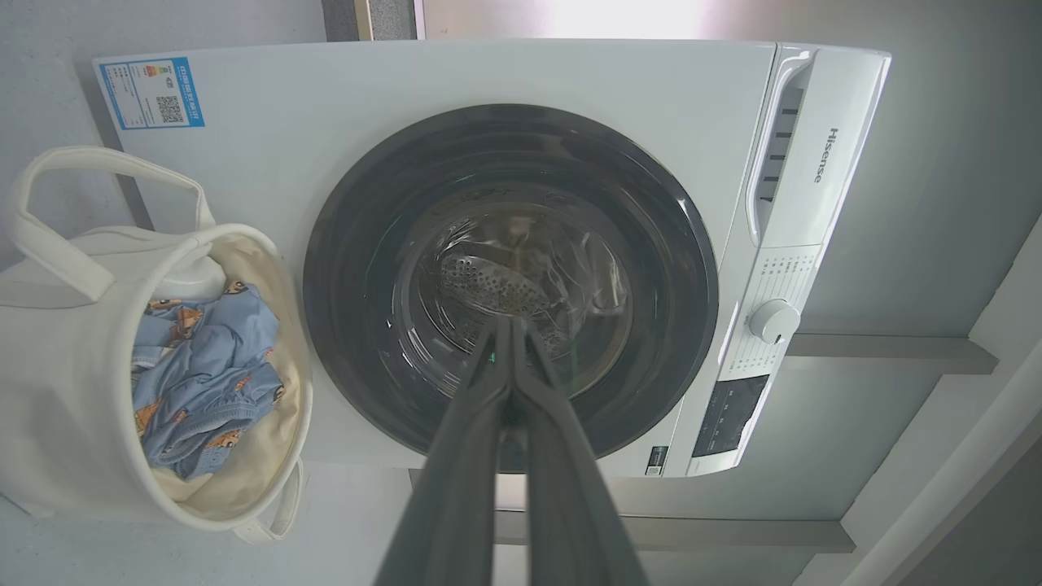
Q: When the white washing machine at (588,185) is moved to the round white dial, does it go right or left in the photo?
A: Right.
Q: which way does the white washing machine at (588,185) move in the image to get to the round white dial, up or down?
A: Down.
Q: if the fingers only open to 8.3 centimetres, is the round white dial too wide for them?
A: No.
